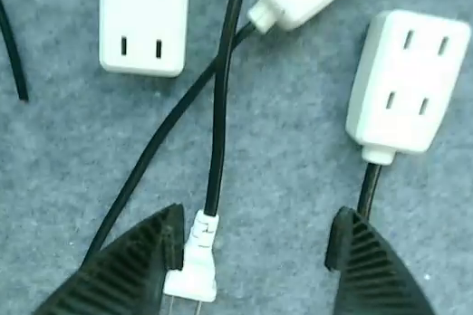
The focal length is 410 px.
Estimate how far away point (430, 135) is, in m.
0.15
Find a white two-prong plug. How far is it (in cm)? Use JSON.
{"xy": [192, 266], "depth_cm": 16.9}
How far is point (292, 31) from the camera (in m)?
0.16
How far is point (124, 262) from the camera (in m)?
0.10
